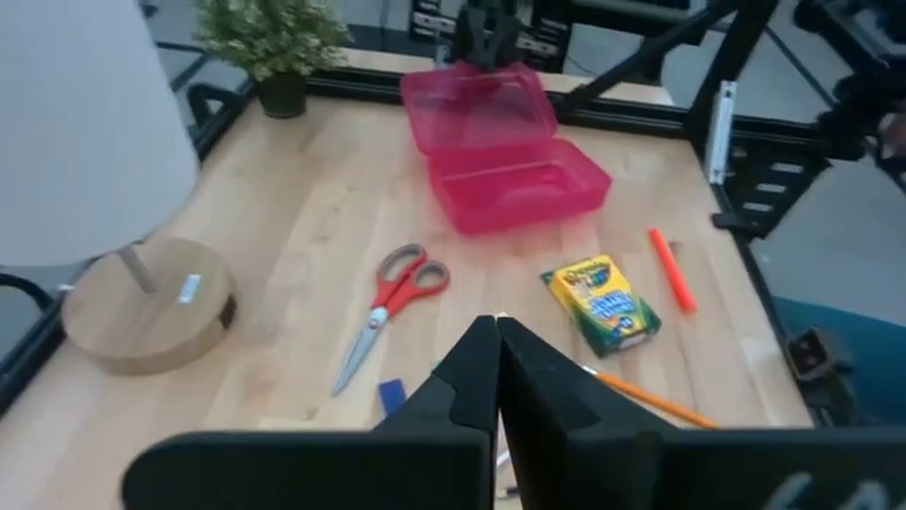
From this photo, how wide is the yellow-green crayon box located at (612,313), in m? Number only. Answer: 0.103
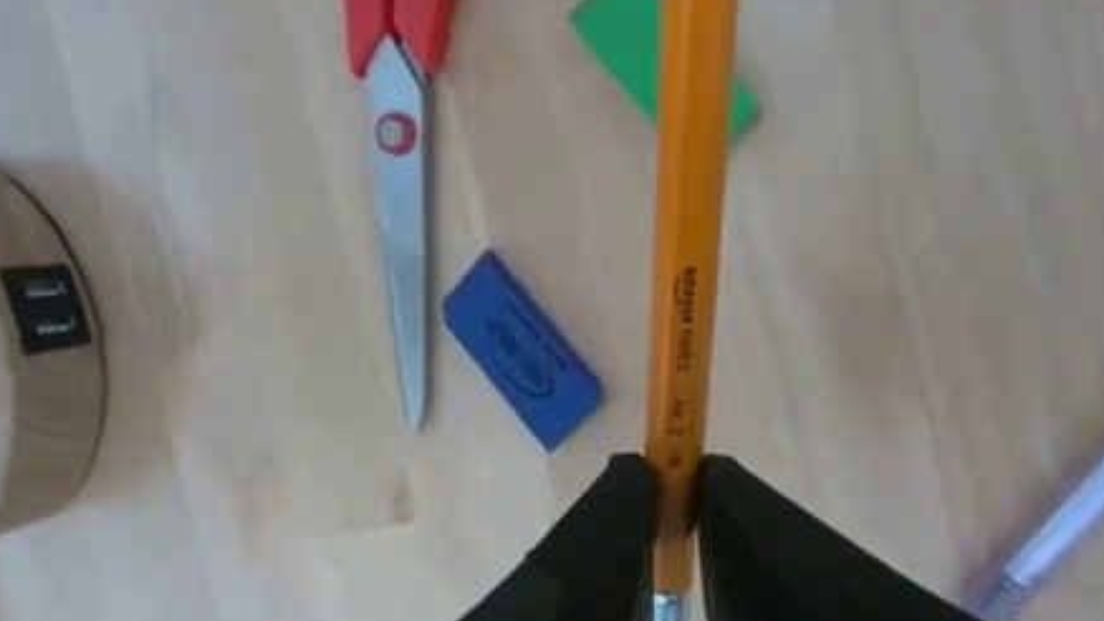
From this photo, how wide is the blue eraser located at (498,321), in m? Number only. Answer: 0.021
